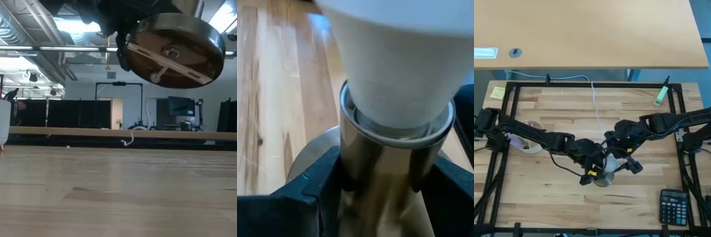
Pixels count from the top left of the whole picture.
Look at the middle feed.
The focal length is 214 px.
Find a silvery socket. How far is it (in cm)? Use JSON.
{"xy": [387, 158], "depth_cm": 7.0}
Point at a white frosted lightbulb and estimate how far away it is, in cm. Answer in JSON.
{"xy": [406, 66], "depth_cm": 4.8}
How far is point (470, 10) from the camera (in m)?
0.041
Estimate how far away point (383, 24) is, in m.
0.042
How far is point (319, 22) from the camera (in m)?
0.382
